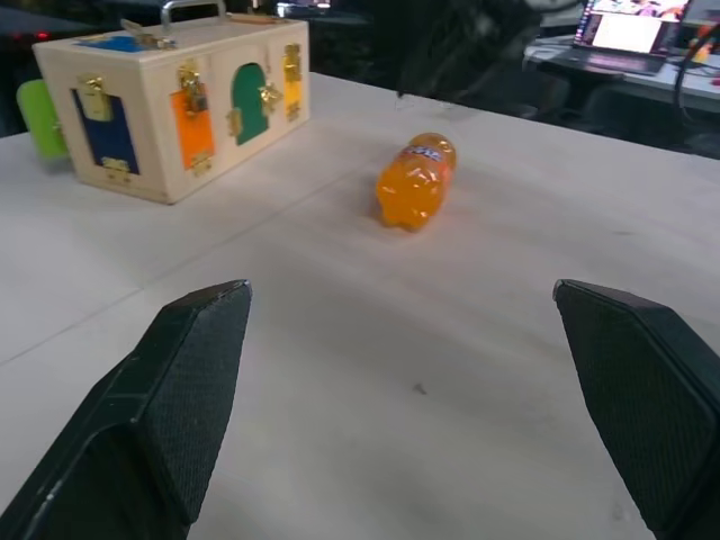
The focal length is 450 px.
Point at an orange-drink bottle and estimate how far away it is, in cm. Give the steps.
Position in the image: (416, 180)
Edge pixels: (393, 161), (442, 204)
Size in pixels = sqrt((442 - 393)^2 + (204 - 161)^2) = 65 px
Real size ≈ 5.2 cm
Depth = focal length * real size / size in pixels = 450 * 5.2 / 65 = 36.0 cm
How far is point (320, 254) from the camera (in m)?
0.326
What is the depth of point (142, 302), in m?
0.276
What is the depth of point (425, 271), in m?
0.310
